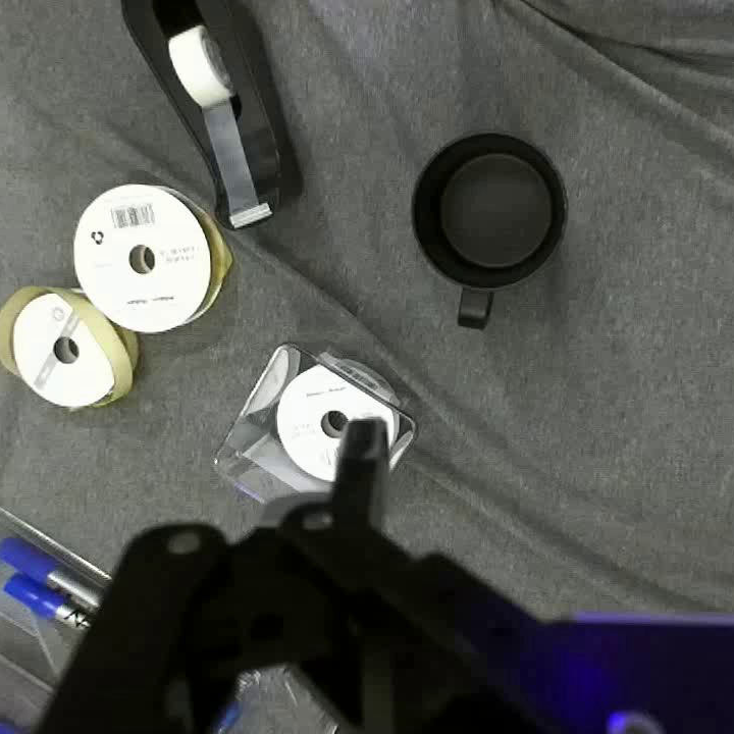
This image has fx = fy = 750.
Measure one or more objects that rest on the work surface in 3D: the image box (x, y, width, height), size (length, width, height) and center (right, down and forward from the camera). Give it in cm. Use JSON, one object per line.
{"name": "black mug", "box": [412, 134, 155, 194], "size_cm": [9.5, 9.3, 4.6], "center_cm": [7.3, -9.4, 45.7]}

